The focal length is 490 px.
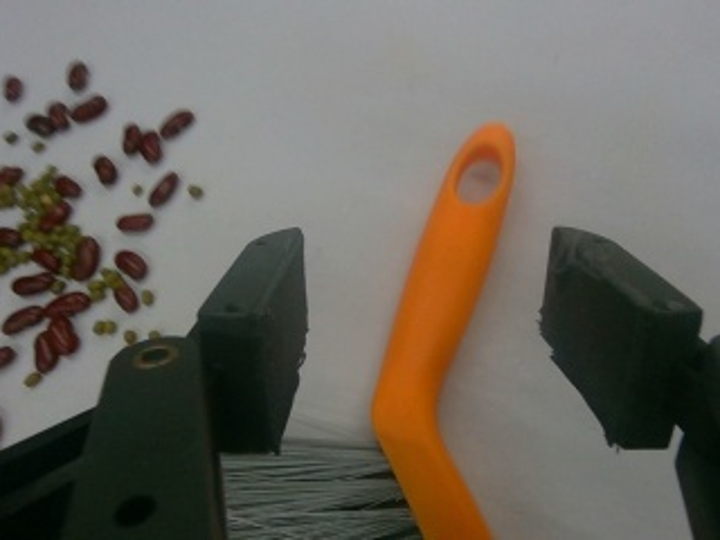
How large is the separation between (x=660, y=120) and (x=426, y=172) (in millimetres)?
91

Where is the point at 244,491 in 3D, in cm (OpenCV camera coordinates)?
(-3.6, 6.9, 15.5)

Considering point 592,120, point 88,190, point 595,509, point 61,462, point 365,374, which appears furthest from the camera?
point 88,190

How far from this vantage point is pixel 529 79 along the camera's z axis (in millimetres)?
197

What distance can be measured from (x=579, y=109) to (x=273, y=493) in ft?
0.585

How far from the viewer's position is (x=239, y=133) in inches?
8.36

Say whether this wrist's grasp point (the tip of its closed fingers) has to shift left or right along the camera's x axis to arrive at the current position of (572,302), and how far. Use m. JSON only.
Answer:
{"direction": "right", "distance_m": 0.023}

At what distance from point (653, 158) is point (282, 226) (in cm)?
14.1

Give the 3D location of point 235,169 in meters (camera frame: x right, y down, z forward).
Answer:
(-0.051, -0.041, 0.205)

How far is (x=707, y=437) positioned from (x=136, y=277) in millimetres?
185

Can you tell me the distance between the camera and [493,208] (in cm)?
16.0

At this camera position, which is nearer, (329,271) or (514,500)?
(514,500)

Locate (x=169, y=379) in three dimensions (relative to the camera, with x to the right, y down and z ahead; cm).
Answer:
(-2.5, 1.5, 6.7)

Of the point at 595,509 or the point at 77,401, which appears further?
the point at 77,401

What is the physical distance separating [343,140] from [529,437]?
132 mm

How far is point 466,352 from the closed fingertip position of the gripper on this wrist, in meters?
0.055

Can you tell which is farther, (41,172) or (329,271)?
(41,172)

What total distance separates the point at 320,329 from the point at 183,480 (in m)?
0.120

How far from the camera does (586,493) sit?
0.451 feet

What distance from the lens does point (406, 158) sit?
192 millimetres

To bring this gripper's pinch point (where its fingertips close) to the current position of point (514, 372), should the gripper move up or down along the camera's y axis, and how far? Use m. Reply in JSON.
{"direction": "down", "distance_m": 0.026}

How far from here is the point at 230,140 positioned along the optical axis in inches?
8.33

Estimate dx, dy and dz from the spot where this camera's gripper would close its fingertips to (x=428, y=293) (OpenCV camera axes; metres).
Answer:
(0.006, 0.001, 0.042)

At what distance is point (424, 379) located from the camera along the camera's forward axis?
14.5 cm

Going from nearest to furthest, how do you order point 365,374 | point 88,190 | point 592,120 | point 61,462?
point 61,462 < point 365,374 < point 592,120 < point 88,190

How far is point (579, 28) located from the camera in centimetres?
20.2

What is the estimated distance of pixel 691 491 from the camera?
65mm
